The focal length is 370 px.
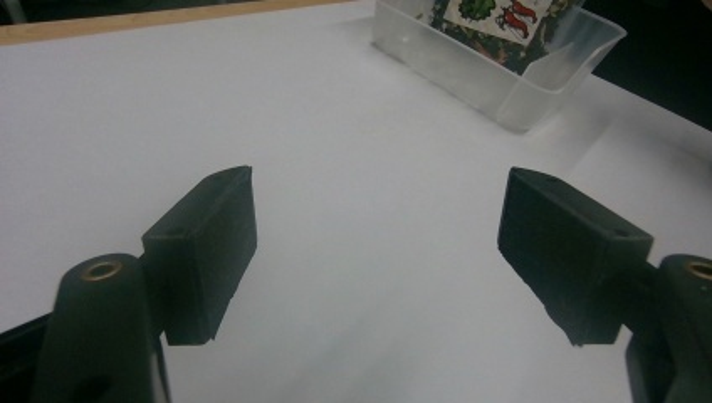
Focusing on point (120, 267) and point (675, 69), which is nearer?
point (120, 267)

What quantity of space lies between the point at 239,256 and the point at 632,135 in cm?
48.8

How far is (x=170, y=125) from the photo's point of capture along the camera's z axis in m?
0.262

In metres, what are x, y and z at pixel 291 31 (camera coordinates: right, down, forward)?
(-0.075, -0.197, 0.419)

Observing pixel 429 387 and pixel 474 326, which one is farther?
pixel 474 326

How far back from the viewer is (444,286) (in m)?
0.216

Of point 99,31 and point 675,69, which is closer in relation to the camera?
point 99,31

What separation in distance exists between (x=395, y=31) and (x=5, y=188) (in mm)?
356

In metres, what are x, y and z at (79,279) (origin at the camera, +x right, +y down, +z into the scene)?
(-0.050, 0.014, 0.065)

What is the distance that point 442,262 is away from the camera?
22.9 centimetres

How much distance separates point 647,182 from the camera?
354 mm

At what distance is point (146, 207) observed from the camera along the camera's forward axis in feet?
0.685

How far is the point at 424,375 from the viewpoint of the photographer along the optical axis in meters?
0.176

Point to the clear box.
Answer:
(513,79)

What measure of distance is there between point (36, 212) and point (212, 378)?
0.134 meters

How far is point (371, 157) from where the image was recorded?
0.288 m

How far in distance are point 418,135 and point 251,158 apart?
0.150m

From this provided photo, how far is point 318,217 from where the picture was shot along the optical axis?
0.761 ft
